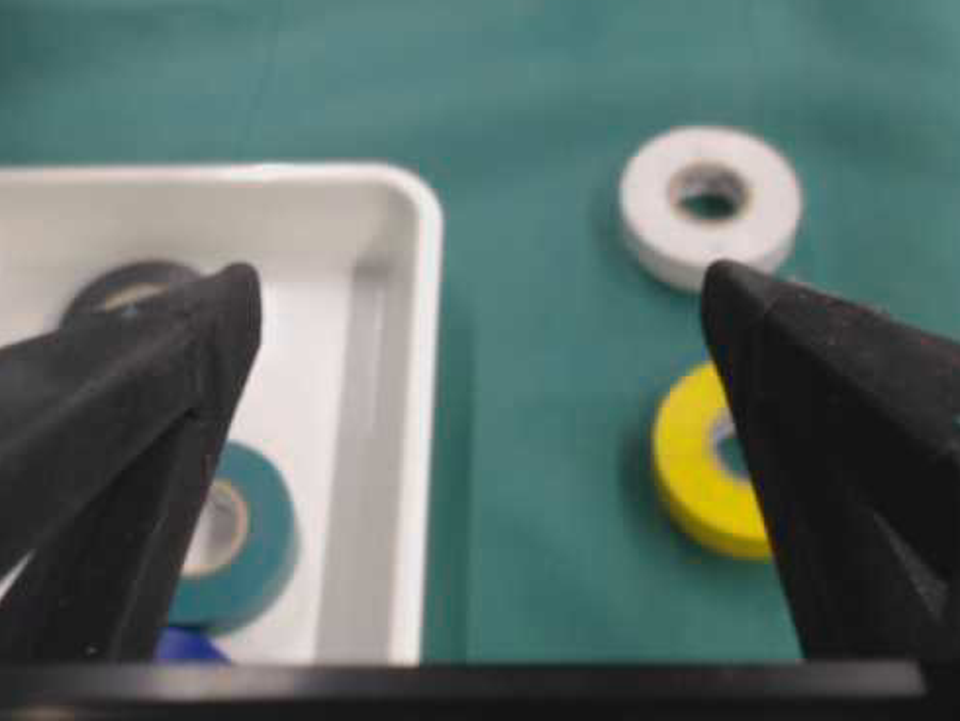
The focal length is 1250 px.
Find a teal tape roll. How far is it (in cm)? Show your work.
Location: (240, 563)
Edge pixels: (218, 627), (272, 465)
Size in the image = sqrt((272 - 218)**2 + (627 - 465)**2) = 171 px
True size ~ 6.1 cm
Distance from the camera = focal length * true size / size in the image = 1250 * 6.1 / 171 = 44.6 cm
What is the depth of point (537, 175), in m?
0.569
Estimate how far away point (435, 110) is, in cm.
59.5
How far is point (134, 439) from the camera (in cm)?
12.3
